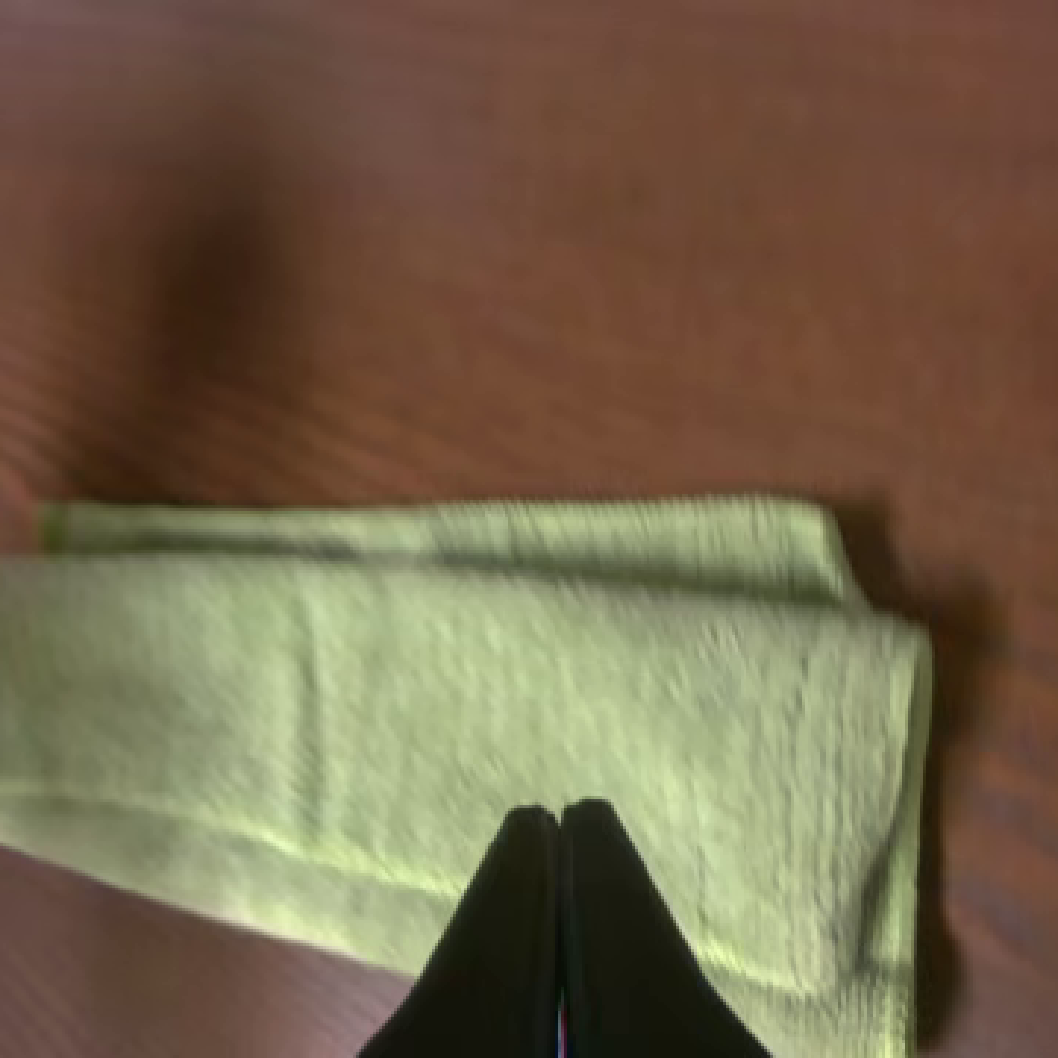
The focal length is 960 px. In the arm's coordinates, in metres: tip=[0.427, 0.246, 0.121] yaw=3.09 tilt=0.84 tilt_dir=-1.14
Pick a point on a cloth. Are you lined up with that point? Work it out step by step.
Cloth: pixel (265, 695)
Going straight down, the gripper lands at: (794, 846)
Offset right in the image ≈ -0.151 m
Offset up in the image ≈ 0.036 m
Image right, in the arm's axes = (cos(yaw), sin(yaw)) = (cos(3.09), sin(3.09)) = (-0.999, 0.052)
Image up, in the arm's axes = (-sin(yaw), cos(yaw)) = (-0.052, -0.999)
Move = offset right · image right + offset up · image up = -0.151 · (-0.999, 0.052) + 0.036 · (-0.052, -0.999) = (0.149, -0.044) m
New position = tip + move = (0.427, 0.246) + (0.149, -0.044) = (0.576, 0.202) m
Distance to move = √(0.149² + (-0.044)²) = 0.155 m
Lined up (within 0.02 m)? 0.155 ≥ 0.02, so no
